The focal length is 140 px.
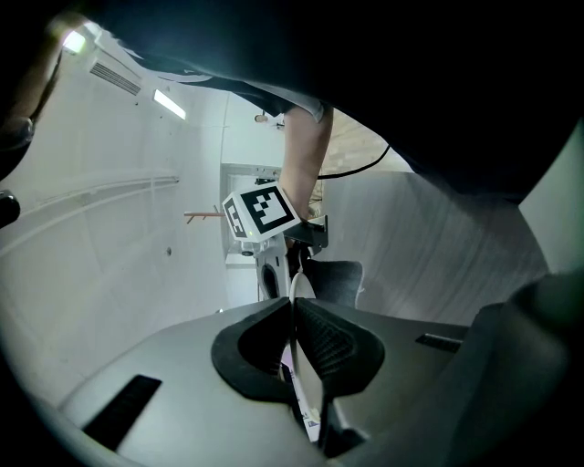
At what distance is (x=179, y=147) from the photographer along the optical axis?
9.502 ft

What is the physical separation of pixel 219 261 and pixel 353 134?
4937 millimetres

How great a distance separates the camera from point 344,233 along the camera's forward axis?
520 millimetres

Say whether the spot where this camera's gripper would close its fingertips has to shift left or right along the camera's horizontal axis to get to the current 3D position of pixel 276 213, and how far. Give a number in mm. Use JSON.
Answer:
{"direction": "left", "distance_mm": 27}

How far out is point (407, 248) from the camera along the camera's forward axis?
0.876 feet

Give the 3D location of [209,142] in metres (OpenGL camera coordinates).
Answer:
(-2.328, 2.485, -3.166)

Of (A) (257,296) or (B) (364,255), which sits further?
(A) (257,296)

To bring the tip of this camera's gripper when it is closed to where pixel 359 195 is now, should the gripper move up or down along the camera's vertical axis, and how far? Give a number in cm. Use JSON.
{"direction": "up", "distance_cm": 17.1}

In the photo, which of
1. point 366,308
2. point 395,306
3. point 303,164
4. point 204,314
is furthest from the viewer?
point 204,314

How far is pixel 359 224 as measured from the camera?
17.09 inches

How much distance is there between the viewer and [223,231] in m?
4.532

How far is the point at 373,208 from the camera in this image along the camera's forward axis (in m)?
0.373

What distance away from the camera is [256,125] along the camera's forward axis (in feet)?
11.032

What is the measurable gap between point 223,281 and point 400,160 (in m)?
5.618

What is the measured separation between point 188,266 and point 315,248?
527.7 cm

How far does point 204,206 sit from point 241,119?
279.2cm

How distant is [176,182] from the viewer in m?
3.143

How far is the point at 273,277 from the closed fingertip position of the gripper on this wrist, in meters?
0.097

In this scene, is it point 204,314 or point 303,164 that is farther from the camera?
point 204,314

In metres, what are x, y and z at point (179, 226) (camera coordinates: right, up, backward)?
(-3.455, 0.121, -3.550)

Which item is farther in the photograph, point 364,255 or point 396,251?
point 364,255

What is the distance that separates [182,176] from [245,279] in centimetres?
422.1

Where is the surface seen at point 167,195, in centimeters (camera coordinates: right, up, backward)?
(-337.5, 95.0, -293.3)

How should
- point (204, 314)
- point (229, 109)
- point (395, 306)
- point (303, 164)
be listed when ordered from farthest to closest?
point (204, 314)
point (229, 109)
point (395, 306)
point (303, 164)

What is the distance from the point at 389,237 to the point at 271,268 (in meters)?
0.317

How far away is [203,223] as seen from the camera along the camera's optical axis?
3.827 metres

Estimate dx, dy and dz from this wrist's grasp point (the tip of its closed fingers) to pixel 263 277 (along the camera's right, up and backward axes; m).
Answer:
(-0.053, -0.021, -0.099)
